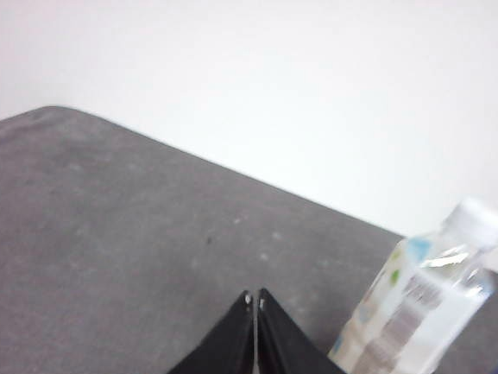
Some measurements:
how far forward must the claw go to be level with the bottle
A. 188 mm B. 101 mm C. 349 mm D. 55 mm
B. 101 mm
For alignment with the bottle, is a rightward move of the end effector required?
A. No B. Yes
B. Yes
